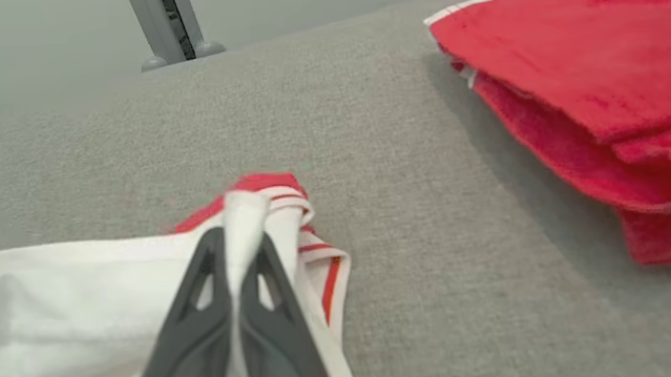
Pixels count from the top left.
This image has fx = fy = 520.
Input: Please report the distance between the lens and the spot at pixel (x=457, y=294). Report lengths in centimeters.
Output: ~17.9 cm
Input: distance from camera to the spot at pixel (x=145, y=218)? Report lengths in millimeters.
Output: ~232 mm
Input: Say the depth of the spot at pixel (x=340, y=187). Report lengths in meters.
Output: ~0.226 m
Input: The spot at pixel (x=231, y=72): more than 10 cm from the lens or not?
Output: yes
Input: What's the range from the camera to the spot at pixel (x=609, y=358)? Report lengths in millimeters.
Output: ~159 mm
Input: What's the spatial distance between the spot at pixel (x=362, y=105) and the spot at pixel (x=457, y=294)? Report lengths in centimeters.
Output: ~12.3 cm
